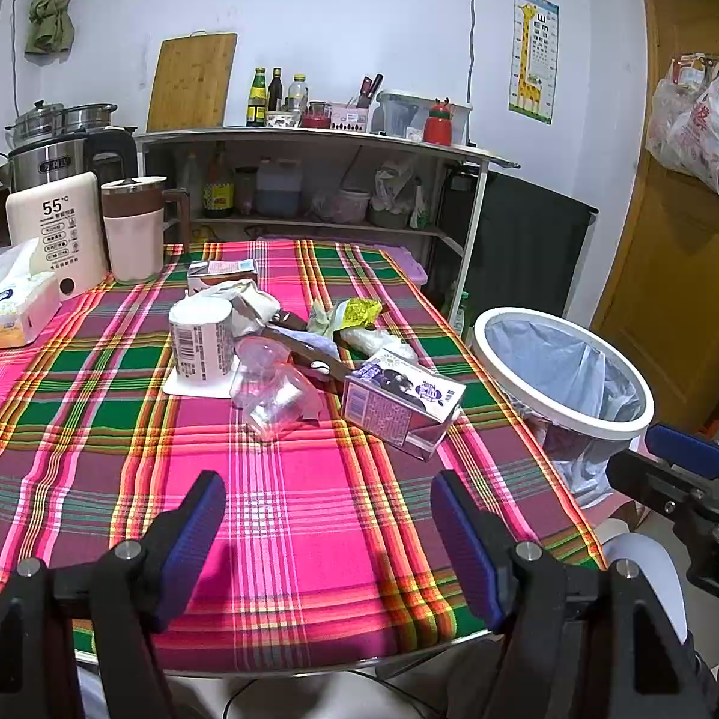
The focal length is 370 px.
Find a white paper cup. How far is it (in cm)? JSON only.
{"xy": [199, 319], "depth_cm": 24.4}
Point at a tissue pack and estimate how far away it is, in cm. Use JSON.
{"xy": [32, 300], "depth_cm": 30.0}
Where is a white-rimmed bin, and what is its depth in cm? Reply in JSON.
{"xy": [576, 392], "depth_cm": 42.9}
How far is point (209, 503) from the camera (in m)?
0.10
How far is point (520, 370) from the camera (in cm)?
46.6
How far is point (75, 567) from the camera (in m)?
0.07
